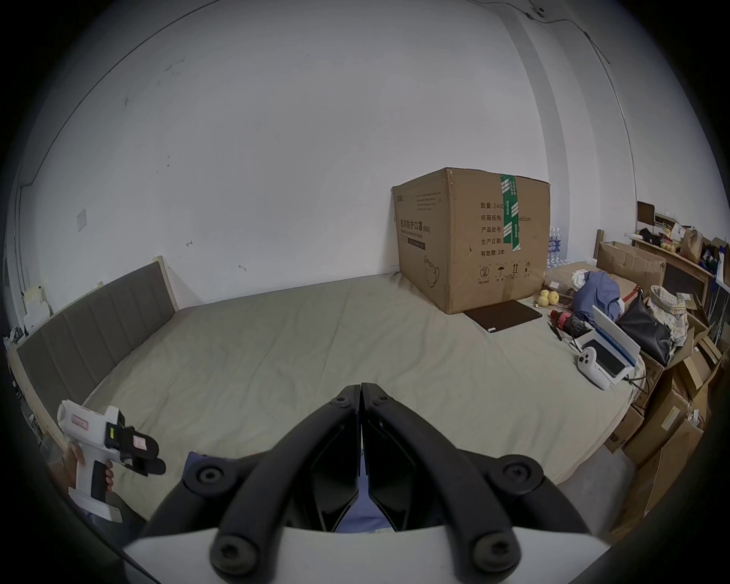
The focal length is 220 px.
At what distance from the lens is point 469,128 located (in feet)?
3.337

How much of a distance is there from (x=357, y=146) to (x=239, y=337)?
1093 millimetres

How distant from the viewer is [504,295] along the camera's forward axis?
75.1 cm

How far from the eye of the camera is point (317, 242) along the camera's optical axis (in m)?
1.166

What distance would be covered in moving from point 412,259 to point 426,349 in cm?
56.7

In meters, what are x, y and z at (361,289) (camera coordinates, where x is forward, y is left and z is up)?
(1.056, 0.018, 0.016)

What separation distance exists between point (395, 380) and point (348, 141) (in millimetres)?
1154

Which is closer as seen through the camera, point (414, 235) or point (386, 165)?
point (414, 235)

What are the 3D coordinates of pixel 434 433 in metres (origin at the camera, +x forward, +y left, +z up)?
(0.062, -0.024, -0.049)

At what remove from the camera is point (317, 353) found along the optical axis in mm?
601

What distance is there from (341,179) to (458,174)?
0.692 meters

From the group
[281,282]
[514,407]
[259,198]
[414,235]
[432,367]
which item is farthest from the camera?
[281,282]

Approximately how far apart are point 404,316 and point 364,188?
757mm

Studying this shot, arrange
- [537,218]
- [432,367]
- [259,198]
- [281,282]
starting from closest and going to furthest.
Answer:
[432,367] → [537,218] → [259,198] → [281,282]

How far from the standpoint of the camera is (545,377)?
379 mm

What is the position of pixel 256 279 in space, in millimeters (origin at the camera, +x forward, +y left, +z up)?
(1172, 644, 78)

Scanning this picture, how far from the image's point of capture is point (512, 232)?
0.658 meters

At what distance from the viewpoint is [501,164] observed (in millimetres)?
1137

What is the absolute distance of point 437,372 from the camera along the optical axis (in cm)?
48.1

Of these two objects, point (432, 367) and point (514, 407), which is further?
point (432, 367)

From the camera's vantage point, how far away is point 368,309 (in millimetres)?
839

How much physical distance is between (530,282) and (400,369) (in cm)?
70.8
